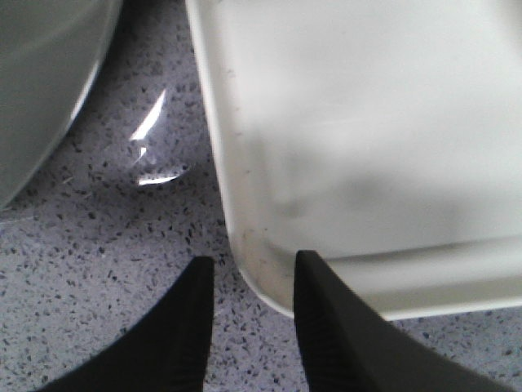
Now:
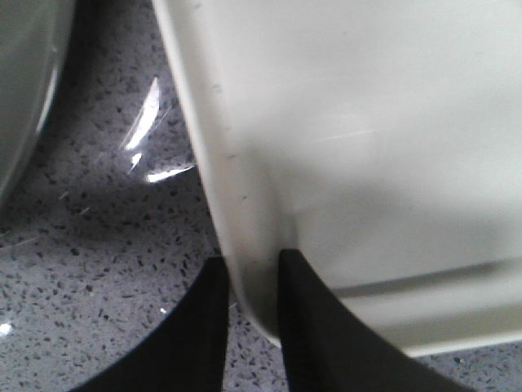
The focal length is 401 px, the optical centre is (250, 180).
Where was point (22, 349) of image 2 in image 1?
[34, 305]
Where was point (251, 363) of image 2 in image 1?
[242, 328]
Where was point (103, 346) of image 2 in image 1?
[109, 306]
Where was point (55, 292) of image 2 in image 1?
[70, 252]
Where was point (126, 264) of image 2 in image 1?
[137, 229]
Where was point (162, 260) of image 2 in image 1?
[170, 228]
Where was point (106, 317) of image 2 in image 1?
[114, 278]
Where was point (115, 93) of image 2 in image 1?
[141, 75]
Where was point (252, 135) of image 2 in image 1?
[258, 120]
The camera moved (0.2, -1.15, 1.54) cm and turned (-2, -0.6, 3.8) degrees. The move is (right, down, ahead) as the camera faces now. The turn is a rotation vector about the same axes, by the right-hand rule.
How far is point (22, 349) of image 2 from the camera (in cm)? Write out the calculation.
Same point in image 1: (34, 305)
Lens distortion: small
Without the rotation = (34, 305) rotated by (2, 0.6, -3.8) degrees = (50, 303)
Disparity in y = 303 − 349 = -46 px
Pixels from centre = 303 − 180 = 123 px
Depth = (focal length × move down − pixels from centre × move ahead) / disparity = (401 × (-1.15) − 123 × 1.54) / (-46) = (-461.15 − 189.42) / (-46) = -650.57 / (-46) = 14.1 cm
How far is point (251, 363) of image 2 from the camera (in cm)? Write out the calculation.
Same point in image 1: (242, 328)
Lens distortion: small
Without the rotation = (242, 328) rotated by (2, 0.6, -3.8) degrees = (256, 312)
Disparity in y = 312 − 363 = -51 px
Pixels from centre = 312 − 180 = 132 px
Depth = (focal length × move down − pixels from centre × move ahead) / disparity = (401 × (-1.15) − 132 × 1.54) / (-51) = (-461.15 − 203.28) / (-51) = -664.43 / (-51) = 13.0 cm
